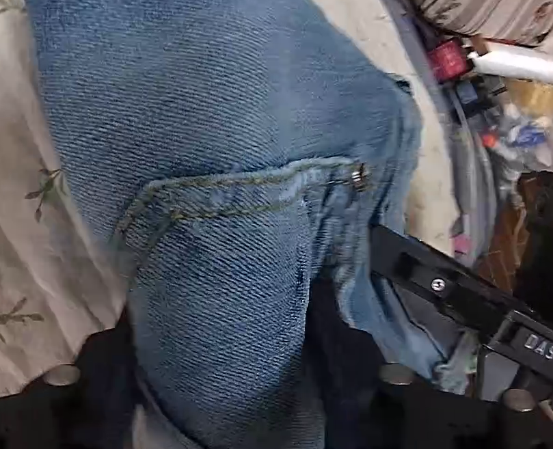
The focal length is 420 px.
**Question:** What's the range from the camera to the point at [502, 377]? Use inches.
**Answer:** Maybe 7.2 inches.

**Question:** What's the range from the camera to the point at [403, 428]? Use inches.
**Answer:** Maybe 2.8 inches.

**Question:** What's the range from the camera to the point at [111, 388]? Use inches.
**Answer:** Maybe 3.1 inches.

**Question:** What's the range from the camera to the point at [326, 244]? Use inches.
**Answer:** Maybe 4.7 inches.

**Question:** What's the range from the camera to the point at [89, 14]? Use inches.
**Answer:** Maybe 3.8 inches.

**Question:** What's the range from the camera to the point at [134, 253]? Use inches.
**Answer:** Maybe 3.8 inches.

